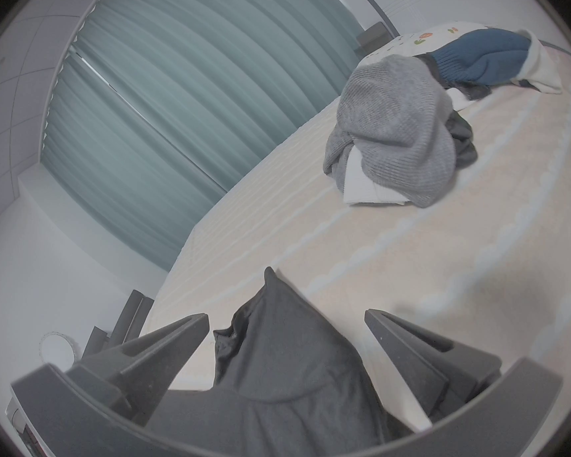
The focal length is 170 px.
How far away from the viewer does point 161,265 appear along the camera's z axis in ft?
6.376

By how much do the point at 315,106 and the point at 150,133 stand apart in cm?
133.3

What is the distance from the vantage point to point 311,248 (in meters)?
0.223

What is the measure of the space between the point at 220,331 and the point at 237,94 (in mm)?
1363

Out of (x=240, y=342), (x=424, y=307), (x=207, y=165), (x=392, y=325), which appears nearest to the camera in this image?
(x=392, y=325)

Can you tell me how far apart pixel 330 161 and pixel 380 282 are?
216 mm

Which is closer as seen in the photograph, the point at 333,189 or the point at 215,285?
the point at 333,189

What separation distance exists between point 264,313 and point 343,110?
0.279m

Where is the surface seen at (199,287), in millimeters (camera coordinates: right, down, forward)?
(-229, 156, 413)

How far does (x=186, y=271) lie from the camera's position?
24.56 inches

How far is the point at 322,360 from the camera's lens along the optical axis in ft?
0.370

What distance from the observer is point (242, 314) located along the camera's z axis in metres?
0.212

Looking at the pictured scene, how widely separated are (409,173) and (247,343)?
0.798 ft

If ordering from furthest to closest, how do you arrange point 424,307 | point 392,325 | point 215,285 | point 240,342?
point 215,285
point 240,342
point 424,307
point 392,325

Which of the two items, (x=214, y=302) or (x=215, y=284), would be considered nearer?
(x=214, y=302)

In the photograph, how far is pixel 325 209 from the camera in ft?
0.839

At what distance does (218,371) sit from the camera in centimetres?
16.9

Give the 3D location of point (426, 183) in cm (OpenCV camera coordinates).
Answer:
(12.0, -3.8, 11.9)

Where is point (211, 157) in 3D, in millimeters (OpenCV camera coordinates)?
(-591, -563, 1241)

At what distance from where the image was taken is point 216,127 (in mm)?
1115

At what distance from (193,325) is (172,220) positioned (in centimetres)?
184.8

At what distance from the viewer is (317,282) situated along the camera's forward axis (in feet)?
0.598
